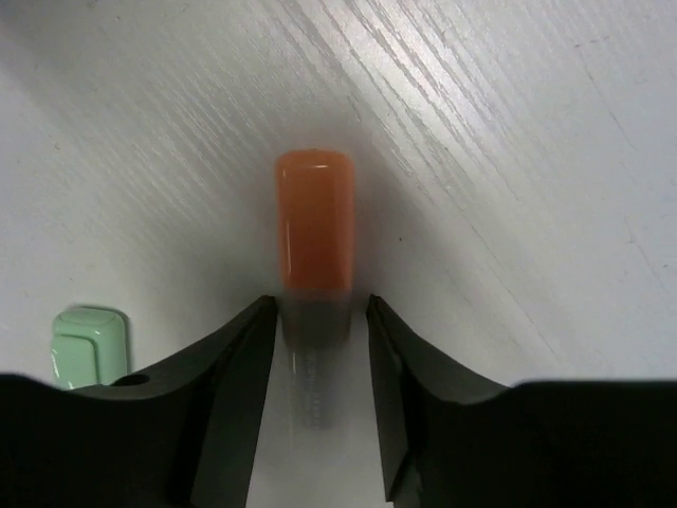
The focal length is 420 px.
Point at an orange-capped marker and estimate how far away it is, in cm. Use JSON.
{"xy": [315, 179], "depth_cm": 12.4}
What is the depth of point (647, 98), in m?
0.124
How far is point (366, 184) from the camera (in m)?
0.134
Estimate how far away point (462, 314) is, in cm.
14.8
